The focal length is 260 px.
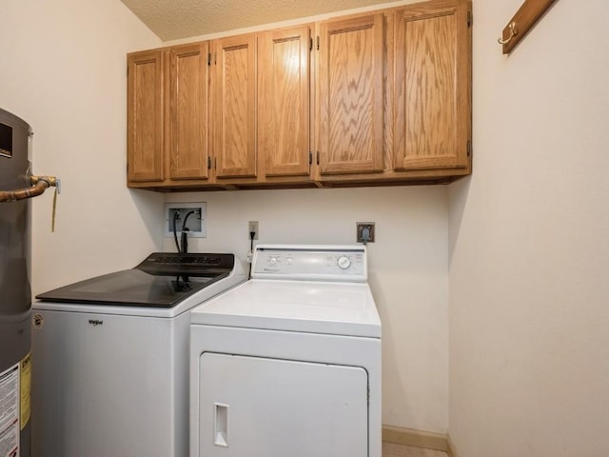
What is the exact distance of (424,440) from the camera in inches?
61.8

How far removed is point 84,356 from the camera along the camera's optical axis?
1026mm

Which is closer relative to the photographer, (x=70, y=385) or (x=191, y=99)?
(x=70, y=385)

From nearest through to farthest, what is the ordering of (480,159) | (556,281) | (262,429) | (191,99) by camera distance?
1. (556,281)
2. (262,429)
3. (480,159)
4. (191,99)

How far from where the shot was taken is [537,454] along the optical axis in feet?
2.40

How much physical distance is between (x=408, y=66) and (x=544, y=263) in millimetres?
1043

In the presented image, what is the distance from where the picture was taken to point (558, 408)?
654 mm

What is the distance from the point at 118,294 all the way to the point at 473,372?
1603mm

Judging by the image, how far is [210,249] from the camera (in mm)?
1896

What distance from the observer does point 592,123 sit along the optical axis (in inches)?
22.0

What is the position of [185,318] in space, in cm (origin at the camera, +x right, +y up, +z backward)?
(-47, -36, -105)

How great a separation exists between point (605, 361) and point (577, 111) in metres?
0.53

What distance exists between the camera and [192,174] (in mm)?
1555

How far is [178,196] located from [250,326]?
4.61 feet

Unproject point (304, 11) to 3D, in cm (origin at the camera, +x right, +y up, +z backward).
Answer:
(0, 138, -168)

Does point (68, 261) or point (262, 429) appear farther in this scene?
point (68, 261)

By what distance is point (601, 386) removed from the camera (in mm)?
529

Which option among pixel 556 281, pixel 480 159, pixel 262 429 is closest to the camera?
pixel 556 281

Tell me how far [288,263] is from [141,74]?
1.45 meters

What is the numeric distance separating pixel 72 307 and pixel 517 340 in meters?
1.61

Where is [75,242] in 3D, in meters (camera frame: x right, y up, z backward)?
(-1.17, -0.07, -1.34)

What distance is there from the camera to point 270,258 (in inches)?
64.6

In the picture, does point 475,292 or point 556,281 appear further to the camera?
point 475,292
